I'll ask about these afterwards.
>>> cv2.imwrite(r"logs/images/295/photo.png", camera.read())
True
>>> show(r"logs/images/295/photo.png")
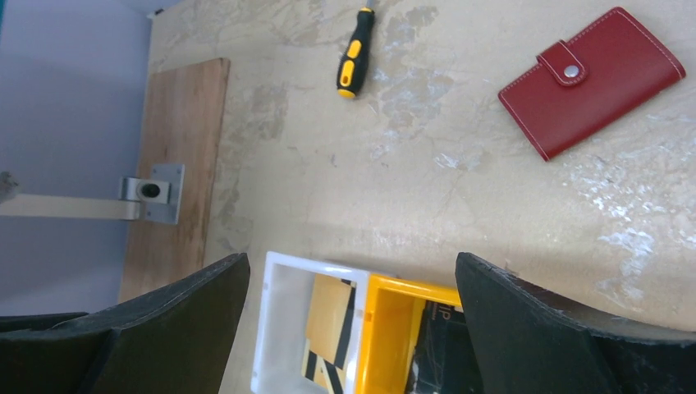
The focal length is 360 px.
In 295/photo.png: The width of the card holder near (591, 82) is 7.4 centimetres.
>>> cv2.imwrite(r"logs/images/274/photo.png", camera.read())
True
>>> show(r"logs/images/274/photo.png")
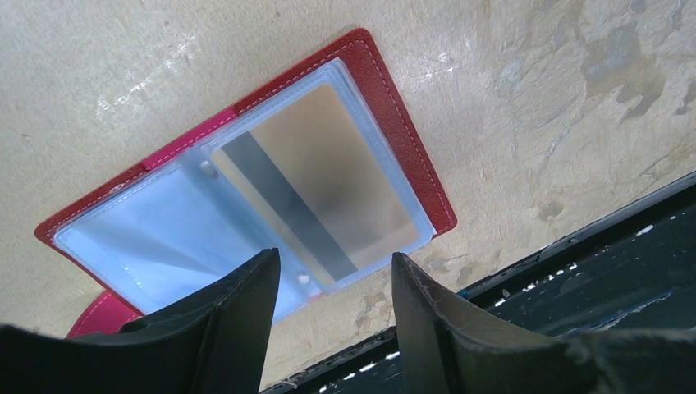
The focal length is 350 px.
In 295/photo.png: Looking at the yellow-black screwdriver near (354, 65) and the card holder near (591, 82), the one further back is the yellow-black screwdriver.
